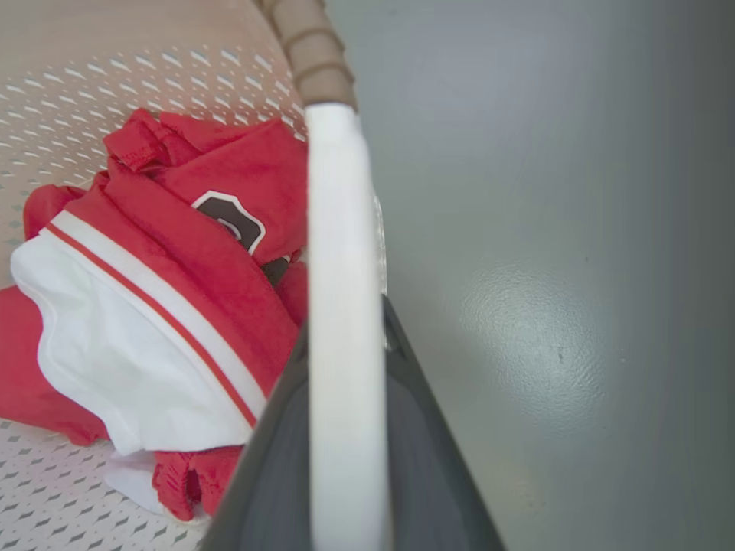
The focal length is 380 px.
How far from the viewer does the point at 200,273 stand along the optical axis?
0.491ft

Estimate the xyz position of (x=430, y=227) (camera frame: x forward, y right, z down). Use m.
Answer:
(0.234, 0.039, -0.029)

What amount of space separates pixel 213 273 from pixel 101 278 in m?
0.05

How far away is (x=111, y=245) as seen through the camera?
0.14 meters

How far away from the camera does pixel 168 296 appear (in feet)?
0.46

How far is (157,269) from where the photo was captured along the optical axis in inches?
5.62

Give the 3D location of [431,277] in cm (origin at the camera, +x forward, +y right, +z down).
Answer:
(23.3, 3.9, 0.1)

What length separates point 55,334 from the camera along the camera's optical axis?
0.16 metres

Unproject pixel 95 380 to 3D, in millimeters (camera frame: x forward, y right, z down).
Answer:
(154, -120, 47)

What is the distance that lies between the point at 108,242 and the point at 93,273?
0.046 ft

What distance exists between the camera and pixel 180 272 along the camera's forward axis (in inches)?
5.68

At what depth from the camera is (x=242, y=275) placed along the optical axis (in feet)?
0.51

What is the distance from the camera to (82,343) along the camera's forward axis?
0.15 m

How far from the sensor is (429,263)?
0.766 ft
